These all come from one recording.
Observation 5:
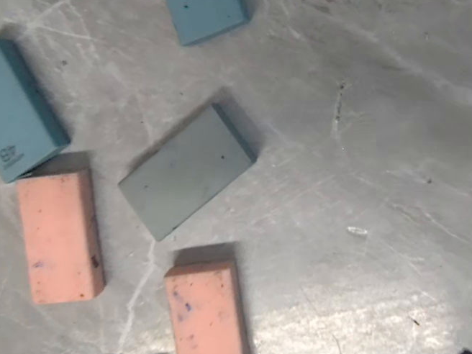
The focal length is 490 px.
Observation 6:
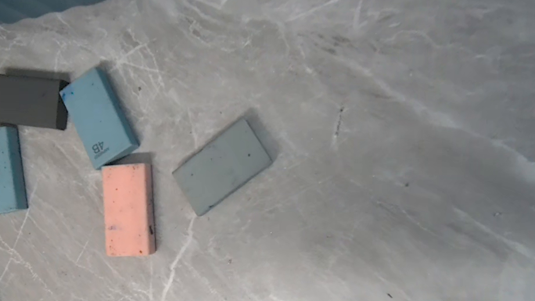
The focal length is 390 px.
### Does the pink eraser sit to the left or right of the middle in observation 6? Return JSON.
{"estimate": "left"}

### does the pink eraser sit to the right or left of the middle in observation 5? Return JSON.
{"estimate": "left"}

